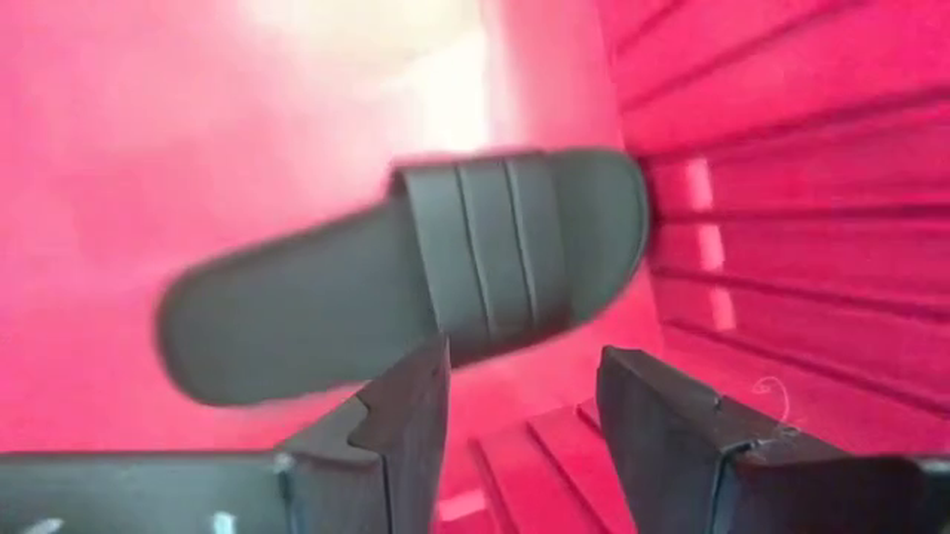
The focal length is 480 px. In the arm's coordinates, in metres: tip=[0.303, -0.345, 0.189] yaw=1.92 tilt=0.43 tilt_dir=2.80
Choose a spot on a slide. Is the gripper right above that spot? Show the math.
Slide: at (401, 282)
Spot straight below the gripper: (416, 296)
Gap right in the picture ≈ -0.008 m
Gap up in the picture ≈ 0.007 m
Picture right, in the arm's axes = (cos(yaw), sin(yaw)) = (cos(1.92), sin(1.92)) = (-0.342, 0.940)
Picture up, in the arm's axes = (-sin(yaw), cos(yaw)) = (-0.940, -0.342)
Move = gap right * picture right + gap up * picture up = -0.008 * (-0.342, 0.940) + 0.007 * (-0.940, -0.342) = (-0.004, -0.010) m
Target = tip + move = (0.303, -0.345) + (-0.004, -0.010) = (0.299, -0.355) m
Distance to move = sqrt((-0.004)^2 + (-0.010)^2) = 0.011 m
Lined up (within 0.02 m)? 0.011 < 0.02, so yes
